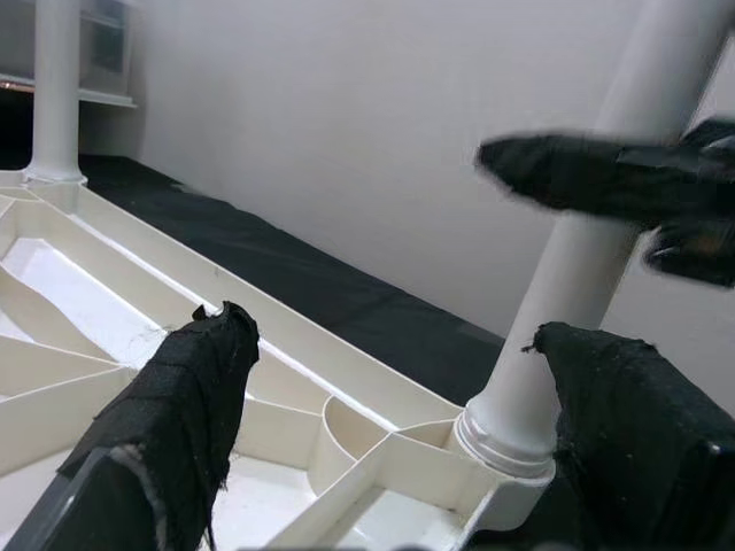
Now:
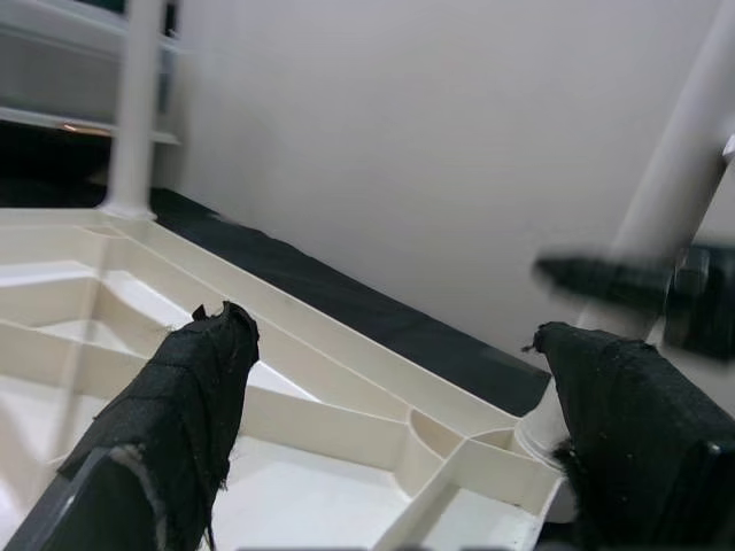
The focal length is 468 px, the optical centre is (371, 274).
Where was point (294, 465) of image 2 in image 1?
hidden
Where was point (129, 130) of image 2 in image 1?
[49, 81]
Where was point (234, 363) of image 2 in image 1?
on the gripper
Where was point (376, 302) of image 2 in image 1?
[343, 276]
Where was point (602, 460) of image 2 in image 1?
on the gripper
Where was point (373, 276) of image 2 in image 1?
[344, 247]
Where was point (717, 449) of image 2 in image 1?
on the gripper
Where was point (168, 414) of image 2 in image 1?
on the gripper
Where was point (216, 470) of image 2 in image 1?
on the gripper
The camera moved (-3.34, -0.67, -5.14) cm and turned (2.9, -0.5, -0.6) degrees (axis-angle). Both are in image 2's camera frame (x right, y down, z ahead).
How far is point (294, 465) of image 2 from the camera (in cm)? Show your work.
Same point in image 1: hidden, so can't triangulate
Depth: about 25.7 cm
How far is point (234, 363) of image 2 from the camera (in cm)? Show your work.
Same point in image 1: it moves with the camera, so can't triangulate
Depth: about 9.0 cm
